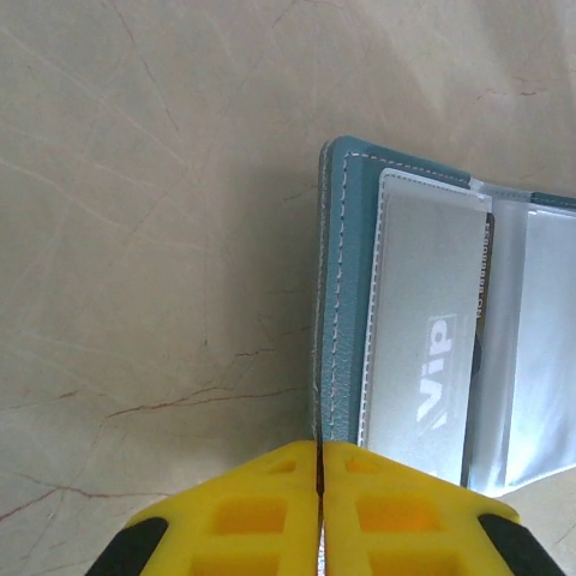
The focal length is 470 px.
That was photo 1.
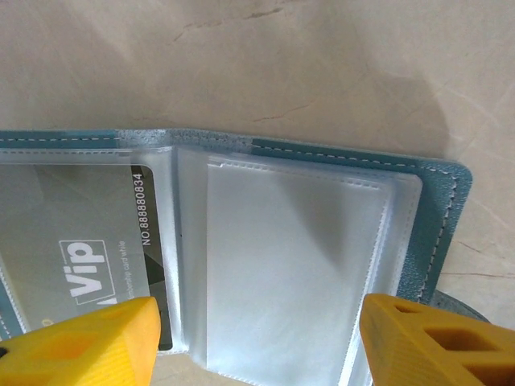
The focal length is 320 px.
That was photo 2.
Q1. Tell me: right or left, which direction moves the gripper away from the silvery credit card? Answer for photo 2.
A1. right

